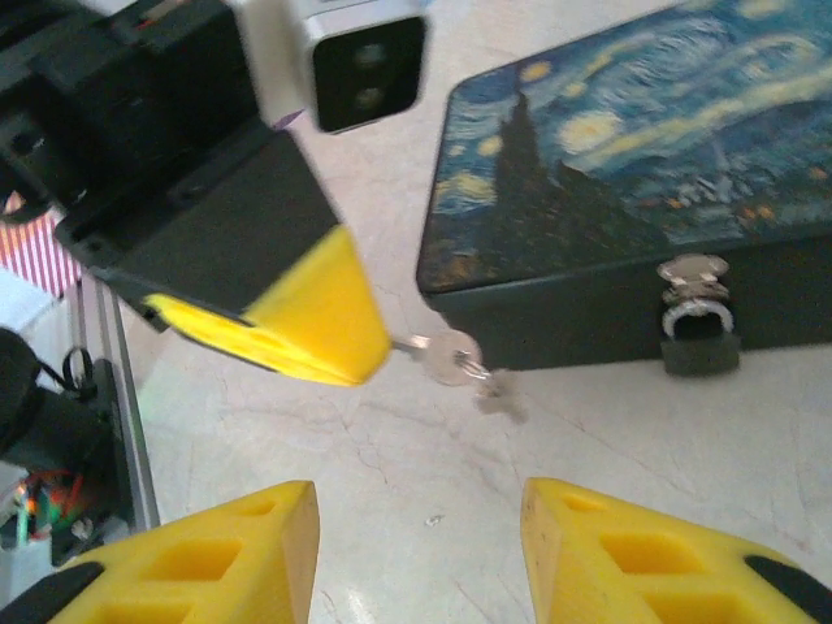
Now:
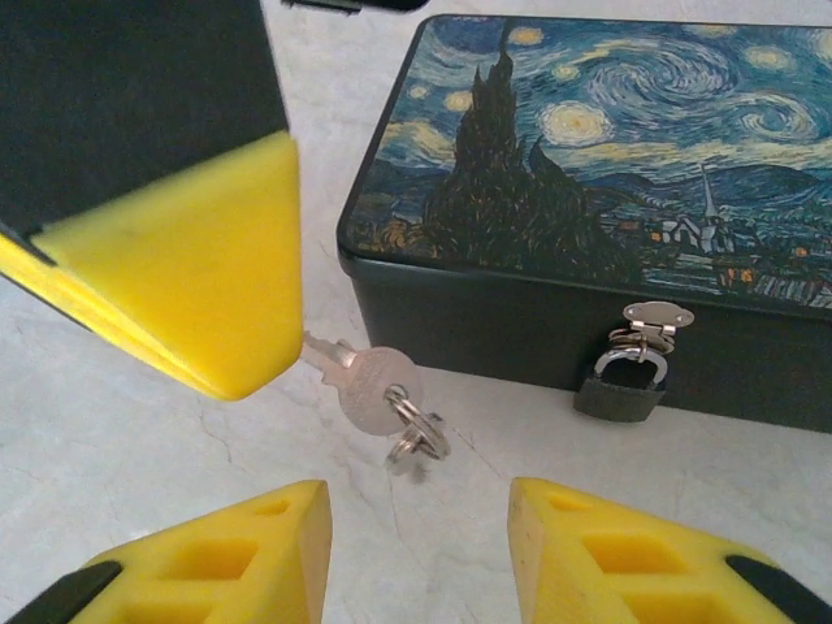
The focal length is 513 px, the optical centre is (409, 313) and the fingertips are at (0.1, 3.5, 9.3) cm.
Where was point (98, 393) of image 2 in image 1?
[283, 451]
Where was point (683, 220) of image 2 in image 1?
[698, 181]
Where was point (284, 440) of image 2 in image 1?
[424, 457]
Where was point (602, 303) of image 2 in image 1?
[642, 273]
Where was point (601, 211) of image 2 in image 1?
[623, 197]
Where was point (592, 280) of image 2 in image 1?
[623, 257]
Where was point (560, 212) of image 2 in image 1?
[587, 209]
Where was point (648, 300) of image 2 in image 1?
[676, 259]
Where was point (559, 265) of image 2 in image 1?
[593, 253]
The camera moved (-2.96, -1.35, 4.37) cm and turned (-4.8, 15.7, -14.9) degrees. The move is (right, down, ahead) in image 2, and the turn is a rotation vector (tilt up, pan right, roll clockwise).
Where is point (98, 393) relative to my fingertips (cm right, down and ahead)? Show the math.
In image 1: (283, 451)
Lens distortion: small
Without the rotation = (283, 451) rotated by (4.8, -15.7, 14.9) degrees = (93, 360)
Parallax in y = 360 - 393 = -33 px
Pixels from centre = 360 - 313 = 47 px
Depth = (focal length * move down - pixels from centre * move ahead) / parallax = (513 * (-1.35) - 47 * 4.37) / (-33) = (-692.55 - 205.39) / (-33) = -897.94 / (-33) = 27.2 cm
Right of the camera ~ -16.7 cm
Down from the camera ~ 4.3 cm
Offset = (right, down, depth) - fingertips = (-16.7, 4.3, 27.2) - (0.1, 3.5, 9.3) = (-16.8, 0.8, 17.9) cm
Between the fingers? no
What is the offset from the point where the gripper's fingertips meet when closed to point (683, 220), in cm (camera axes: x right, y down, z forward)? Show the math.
In image 1: (698, 181)
Lens distortion: small
Without the rotation = (698, 181) rotated by (4.8, -15.7, 14.9) degrees = (565, 207)
Parallax in x = 565 - 683 = -118 px
Pixels from centre = 565 - 409 = 156 px
Depth = (focal length * move right - pixels from centre * move ahead) / parallax = (513 * (-2.96) - 156 * 4.37) / (-118) = (-1518.48 - 681.72) / (-118) = -2200.2 / (-118) = 18.6 cm
Right of the camera = (x - centre x) * depth / focal length = (683 - 409) * 18.6 / 513 = 9.9 cm
Down from the camera = (y - centre y) * depth / focal length = (220 - 313) * 18.6 / 513 = -3.4 cm
Offset = (right, down, depth) - fingertips = (9.9, -3.4, 18.6) - (0.1, 3.5, 9.3) = (9.8, -6.9, 9.3) cm
Between the fingers? no
